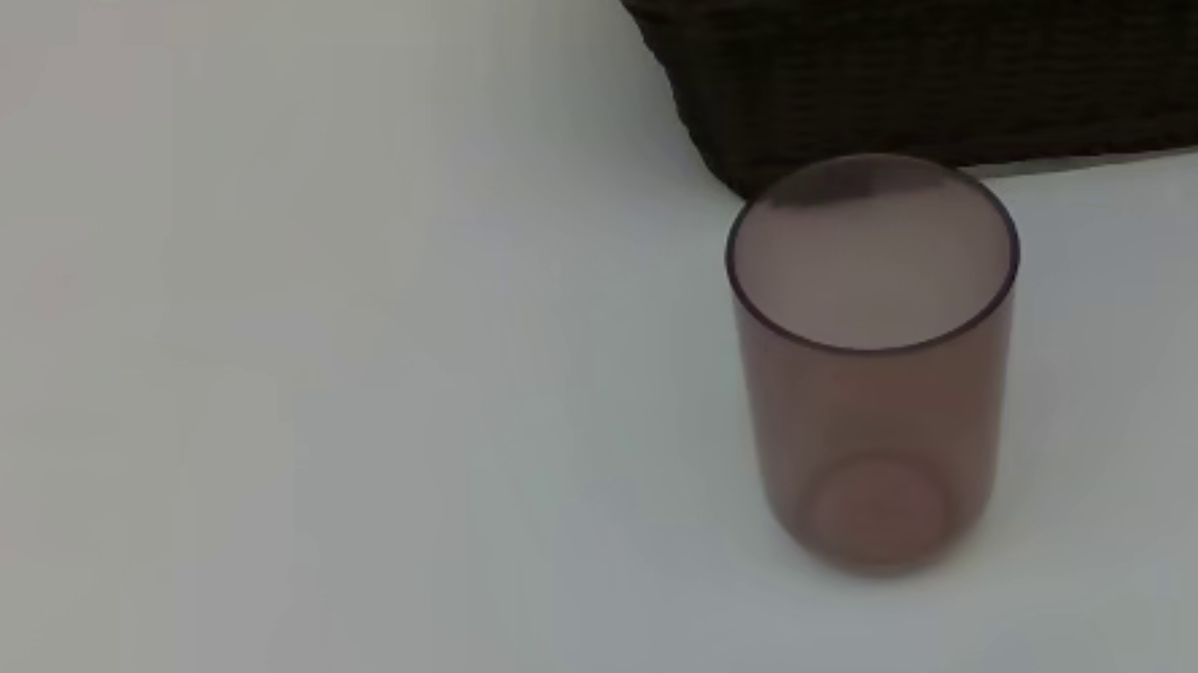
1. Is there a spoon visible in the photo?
No, there is not.
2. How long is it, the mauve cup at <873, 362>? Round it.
About 11 cm.
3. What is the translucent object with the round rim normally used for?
It is normally used for holding beverages for drinking.
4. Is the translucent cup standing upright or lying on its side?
Standing upright
